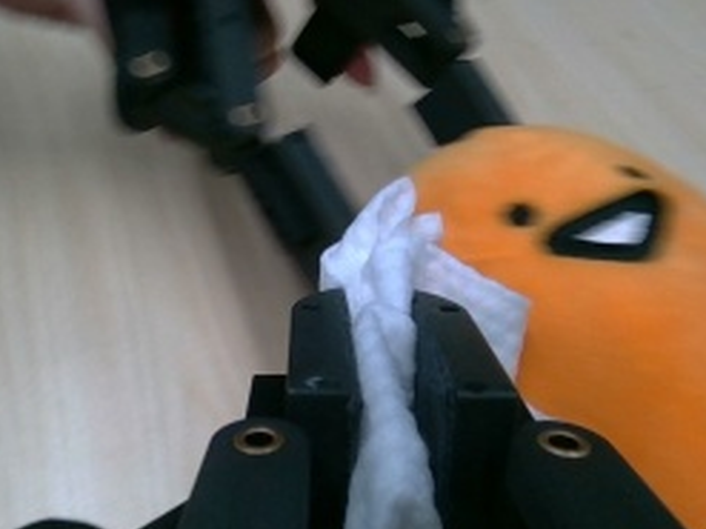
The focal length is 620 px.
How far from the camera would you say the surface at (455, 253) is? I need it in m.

Around 0.116 meters.

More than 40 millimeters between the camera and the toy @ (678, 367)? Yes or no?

yes

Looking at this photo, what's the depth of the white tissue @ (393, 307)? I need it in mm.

Somewhere near 98 millimeters.

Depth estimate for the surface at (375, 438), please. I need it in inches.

3.1 inches or so.

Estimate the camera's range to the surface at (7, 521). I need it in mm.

About 166 millimeters.

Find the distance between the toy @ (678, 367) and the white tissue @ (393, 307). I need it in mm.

About 49 millimeters apart.

